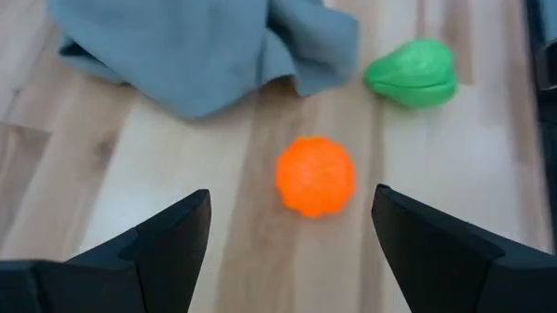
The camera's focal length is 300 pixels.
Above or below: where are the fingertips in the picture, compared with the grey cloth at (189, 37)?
Below.

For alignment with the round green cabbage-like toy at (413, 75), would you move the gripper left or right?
Right.

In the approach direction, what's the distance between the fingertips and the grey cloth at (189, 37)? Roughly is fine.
11 cm.

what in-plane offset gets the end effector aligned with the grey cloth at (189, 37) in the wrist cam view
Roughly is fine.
6 cm to the left; 6 cm up.

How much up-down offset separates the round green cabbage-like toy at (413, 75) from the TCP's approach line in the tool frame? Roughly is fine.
3 cm up.

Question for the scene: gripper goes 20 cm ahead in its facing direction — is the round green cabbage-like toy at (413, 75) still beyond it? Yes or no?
No.

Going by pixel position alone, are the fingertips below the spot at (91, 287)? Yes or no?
No.

